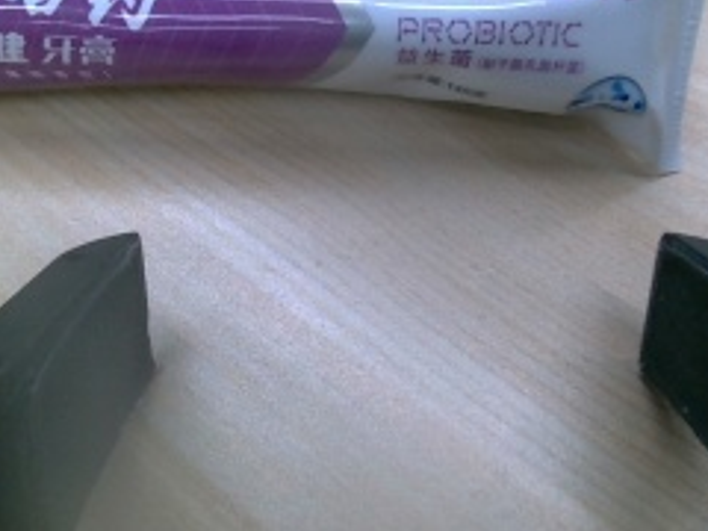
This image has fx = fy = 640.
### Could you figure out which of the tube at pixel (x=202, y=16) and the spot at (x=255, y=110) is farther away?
spot at (x=255, y=110)

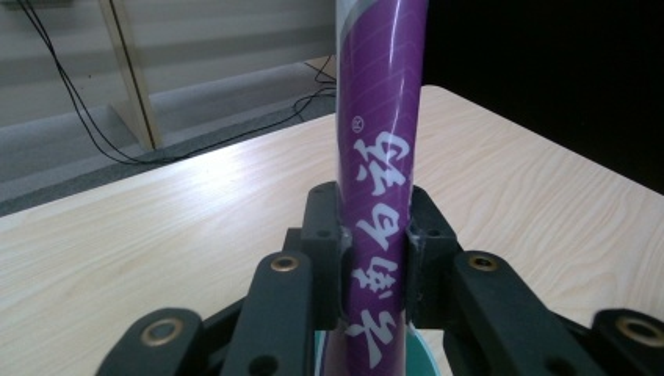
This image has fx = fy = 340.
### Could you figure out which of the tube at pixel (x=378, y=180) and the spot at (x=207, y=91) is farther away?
spot at (x=207, y=91)

